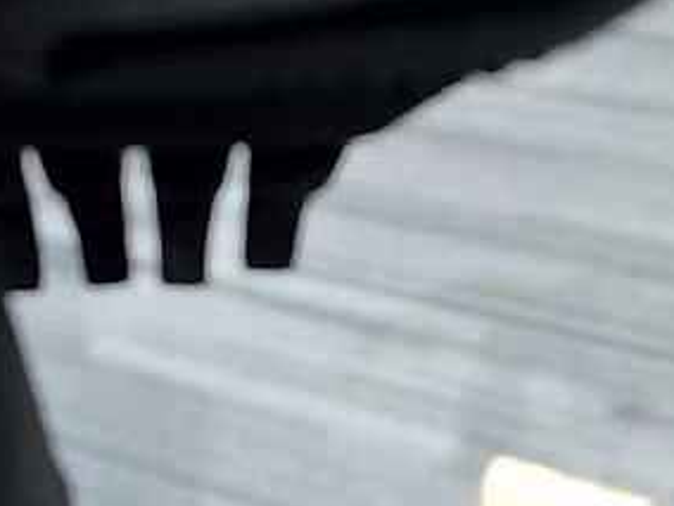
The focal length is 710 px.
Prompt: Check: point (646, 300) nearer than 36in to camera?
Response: yes

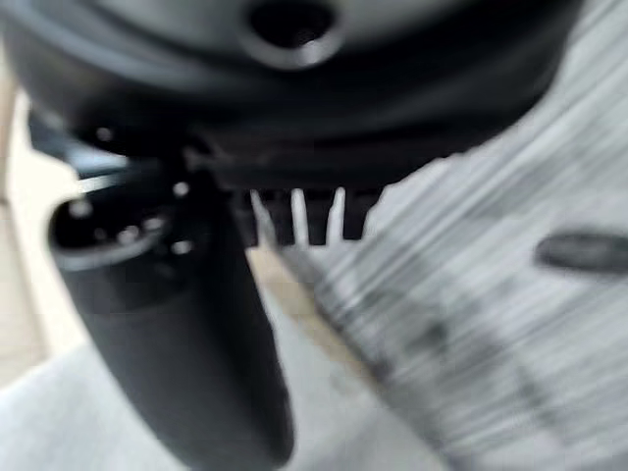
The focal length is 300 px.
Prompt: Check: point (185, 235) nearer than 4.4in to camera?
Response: yes

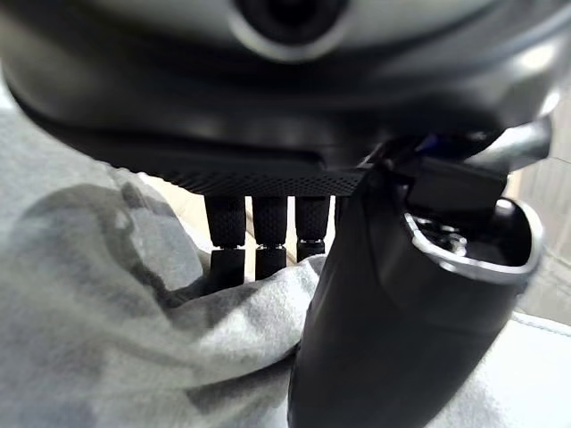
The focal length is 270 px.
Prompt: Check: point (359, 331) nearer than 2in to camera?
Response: no

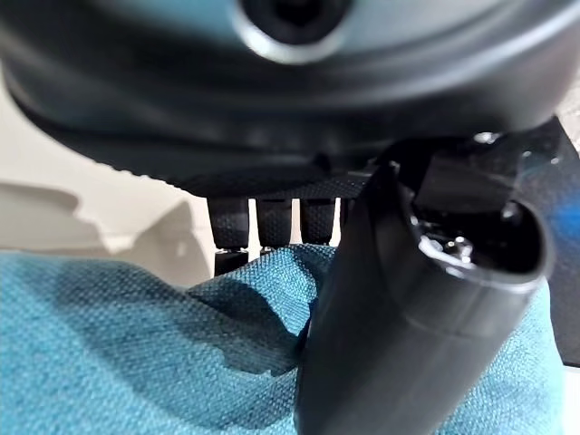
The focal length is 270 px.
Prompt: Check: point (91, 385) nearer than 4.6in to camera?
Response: yes

